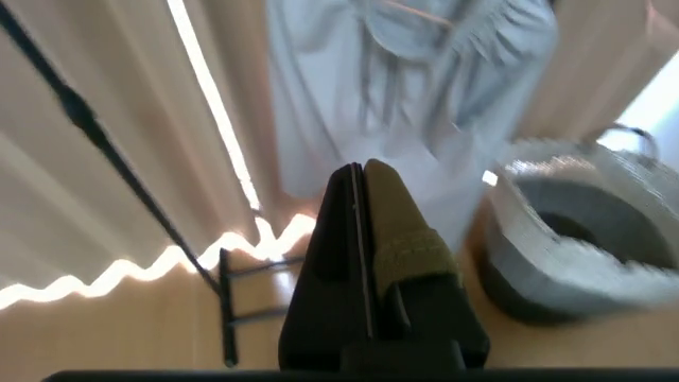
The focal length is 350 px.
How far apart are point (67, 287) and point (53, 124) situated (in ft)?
2.52

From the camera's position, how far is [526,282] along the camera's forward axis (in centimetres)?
94.9

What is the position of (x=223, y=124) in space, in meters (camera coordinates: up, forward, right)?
(0.151, 0.794, -0.251)

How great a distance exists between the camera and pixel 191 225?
1103 millimetres

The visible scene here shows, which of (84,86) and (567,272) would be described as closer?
(84,86)

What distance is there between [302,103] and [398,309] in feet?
2.17

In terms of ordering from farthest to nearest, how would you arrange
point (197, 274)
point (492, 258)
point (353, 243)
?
point (197, 274) → point (492, 258) → point (353, 243)

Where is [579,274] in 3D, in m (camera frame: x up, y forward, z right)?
(-0.194, 0.810, 0.573)

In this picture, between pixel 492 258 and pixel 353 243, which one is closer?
pixel 353 243

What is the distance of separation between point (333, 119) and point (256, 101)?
8.95 inches

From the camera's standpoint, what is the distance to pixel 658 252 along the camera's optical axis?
911 millimetres

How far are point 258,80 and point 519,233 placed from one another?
2.377 feet

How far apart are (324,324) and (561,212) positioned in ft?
4.26

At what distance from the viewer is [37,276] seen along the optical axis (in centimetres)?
115.4

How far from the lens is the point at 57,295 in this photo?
4.007 feet

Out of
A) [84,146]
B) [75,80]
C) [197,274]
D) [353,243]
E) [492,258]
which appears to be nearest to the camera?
[353,243]

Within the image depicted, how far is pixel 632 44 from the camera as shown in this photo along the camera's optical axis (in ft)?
3.23

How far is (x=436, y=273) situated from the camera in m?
0.08

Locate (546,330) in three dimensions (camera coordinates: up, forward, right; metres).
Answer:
(-0.443, 1.106, 0.677)

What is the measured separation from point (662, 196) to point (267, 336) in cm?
118.1

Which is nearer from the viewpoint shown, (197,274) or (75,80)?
(75,80)

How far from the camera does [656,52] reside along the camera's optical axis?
101.4cm

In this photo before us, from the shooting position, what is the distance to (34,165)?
0.74 m
